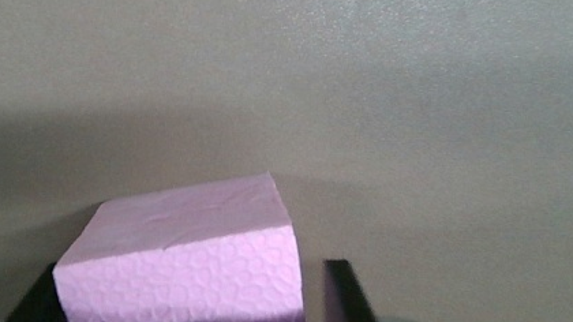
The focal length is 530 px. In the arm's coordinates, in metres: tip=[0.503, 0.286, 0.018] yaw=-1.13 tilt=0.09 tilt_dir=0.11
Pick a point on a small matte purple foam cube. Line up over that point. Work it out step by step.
Small matte purple foam cube: pixel (179, 284)
Going straight down, the gripper lands at: (199, 277)
Error right in the picture ~ -0.004 m
Error up in the picture ~ 0.013 m
Picture right, in the arm's axes = (cos(yaw), sin(yaw)) = (cos(-1.13), sin(-1.13)) = (0.427, -0.904)
Picture up, in the arm's axes = (-sin(yaw), cos(yaw)) = (0.904, 0.427)
Move = error right * picture right + error up * picture up = -0.004 * (0.427, -0.904) + 0.013 * (0.904, 0.427) = (0.010, 0.009) m
New position = tip + move = (0.503, 0.286) + (0.010, 0.009) = (0.513, 0.295) m
Distance to move = sqrt(0.010**2 + 0.009**2) = 0.013 m
Already lined up (within 0.02 m)? 0.013 < 0.02, so yes
